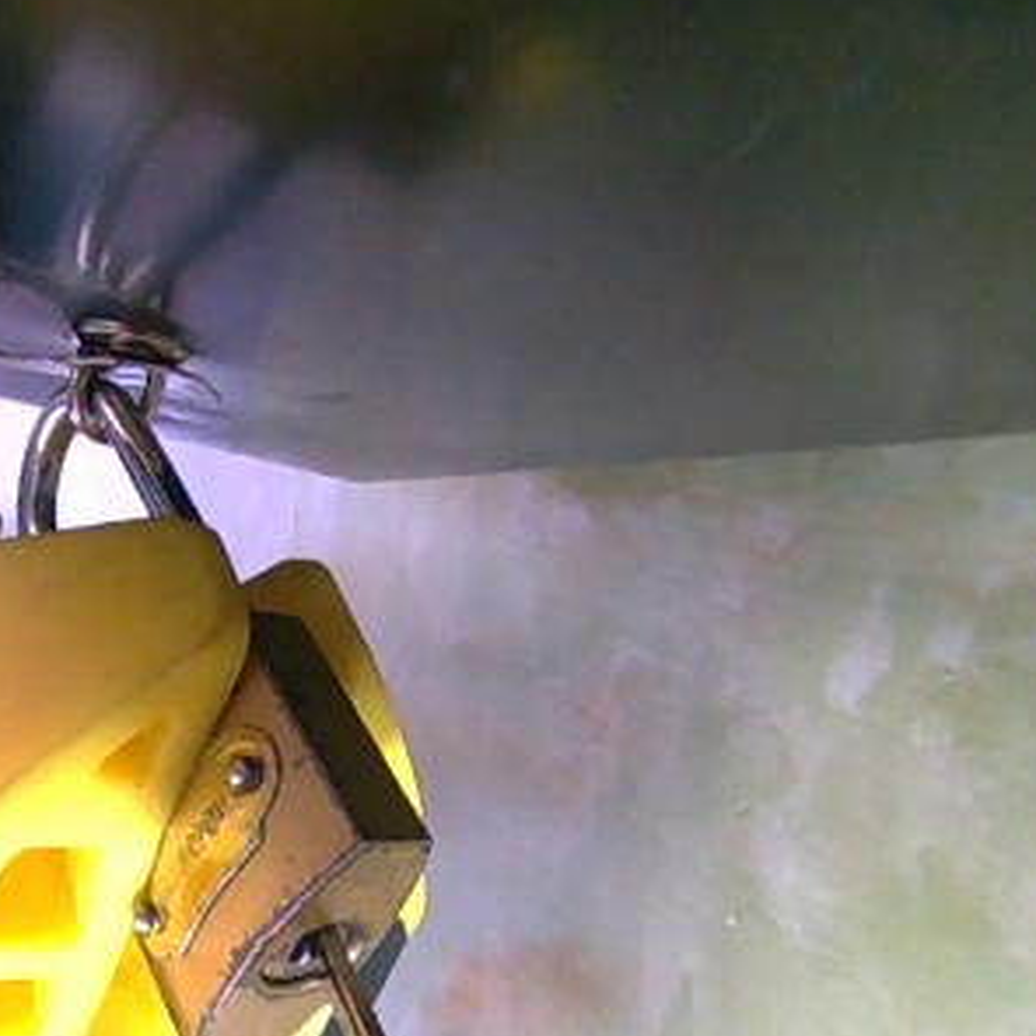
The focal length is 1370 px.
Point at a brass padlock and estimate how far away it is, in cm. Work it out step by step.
Location: (292, 834)
Edge pixels: (172, 812), (402, 906)
Size in pixels = √((402 − 172)² + (906 − 812)²) = 248 px
Real size ≈ 2.1 cm
Distance = focal length × real size / size in pixels = 1370 × 2.1 / 248 = 11.6 cm
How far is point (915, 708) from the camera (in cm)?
13.9
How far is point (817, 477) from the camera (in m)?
0.16
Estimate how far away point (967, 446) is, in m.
0.13
